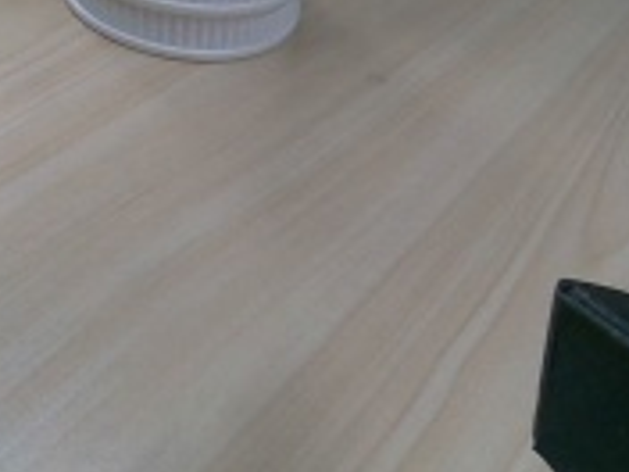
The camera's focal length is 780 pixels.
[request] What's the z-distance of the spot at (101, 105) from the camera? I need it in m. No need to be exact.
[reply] 0.21m
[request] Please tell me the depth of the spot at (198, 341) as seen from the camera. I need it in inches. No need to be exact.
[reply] 6in
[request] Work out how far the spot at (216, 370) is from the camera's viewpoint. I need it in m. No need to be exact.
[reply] 0.16m
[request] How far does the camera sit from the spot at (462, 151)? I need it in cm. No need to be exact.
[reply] 23cm
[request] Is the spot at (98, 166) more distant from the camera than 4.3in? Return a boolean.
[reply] true
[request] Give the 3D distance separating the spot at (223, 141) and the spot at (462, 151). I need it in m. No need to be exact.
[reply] 0.07m
